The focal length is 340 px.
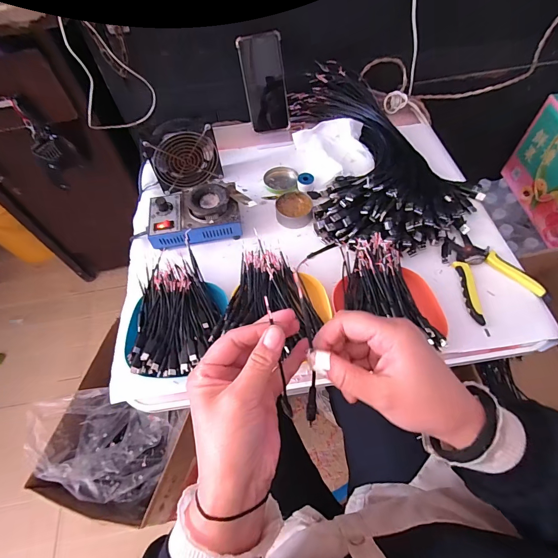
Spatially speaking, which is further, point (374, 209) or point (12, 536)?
point (12, 536)

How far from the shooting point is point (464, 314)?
47.0cm

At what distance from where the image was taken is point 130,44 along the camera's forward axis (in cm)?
59.2

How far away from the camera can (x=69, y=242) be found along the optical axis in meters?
1.026

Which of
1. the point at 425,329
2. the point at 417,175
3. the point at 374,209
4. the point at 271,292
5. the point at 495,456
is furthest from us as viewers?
the point at 417,175

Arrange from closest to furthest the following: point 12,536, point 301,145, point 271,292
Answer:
1. point 271,292
2. point 301,145
3. point 12,536

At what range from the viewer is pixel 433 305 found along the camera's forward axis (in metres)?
0.452

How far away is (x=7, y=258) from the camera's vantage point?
1.213 m

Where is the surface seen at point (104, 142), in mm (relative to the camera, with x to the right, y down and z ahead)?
(-393, -307, 758)

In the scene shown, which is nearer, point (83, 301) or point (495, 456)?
point (495, 456)

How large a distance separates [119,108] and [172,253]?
0.390 metres

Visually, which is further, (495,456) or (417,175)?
(417,175)

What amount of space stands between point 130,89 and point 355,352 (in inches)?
26.38

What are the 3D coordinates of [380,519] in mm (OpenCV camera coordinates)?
(96, 229, 320)

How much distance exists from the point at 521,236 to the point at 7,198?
4.352ft

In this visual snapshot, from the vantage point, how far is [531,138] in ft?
2.808

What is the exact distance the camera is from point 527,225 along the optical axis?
895 mm

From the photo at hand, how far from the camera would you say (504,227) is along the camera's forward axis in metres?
0.891

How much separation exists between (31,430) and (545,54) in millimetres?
1249

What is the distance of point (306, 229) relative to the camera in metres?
0.572

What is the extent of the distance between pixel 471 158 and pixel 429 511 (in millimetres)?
881

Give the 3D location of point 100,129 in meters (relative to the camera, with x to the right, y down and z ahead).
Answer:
(-0.383, -0.321, 0.722)

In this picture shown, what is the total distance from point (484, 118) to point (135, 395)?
37.96 inches
